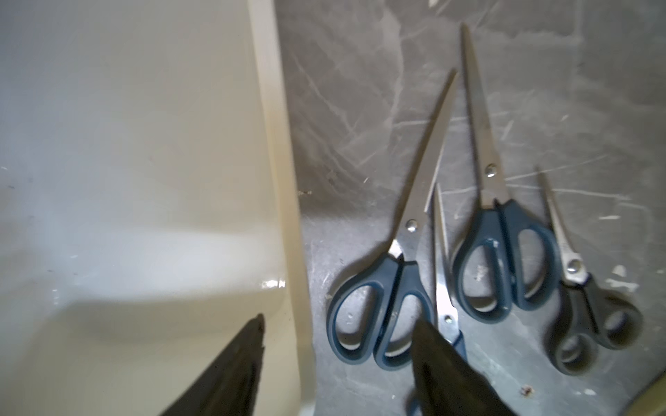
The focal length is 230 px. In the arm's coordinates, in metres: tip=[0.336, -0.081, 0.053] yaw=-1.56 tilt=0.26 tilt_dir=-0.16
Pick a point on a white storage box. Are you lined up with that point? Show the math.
White storage box: at (143, 180)
Spot straight below the gripper: (330, 271)
Gap right in the picture ~ -0.101 m
Gap up in the picture ~ 0.054 m
Picture right, in the arm's axes = (cos(yaw), sin(yaw)) = (cos(-1.56), sin(-1.56)) = (0.011, -1.000)
Picture up, in the arm's axes = (-sin(yaw), cos(yaw)) = (1.000, 0.011)
Move = gap right * picture right + gap up * picture up = -0.101 * (0.011, -1.000) + 0.054 * (1.000, 0.011) = (0.053, 0.102) m
Target = tip + move = (0.336, -0.081) + (0.053, 0.102) = (0.389, 0.021) m
Distance to move = sqrt(0.053**2 + 0.102**2) = 0.115 m
Lined up (within 0.02 m)? 0.115 >= 0.02, so no
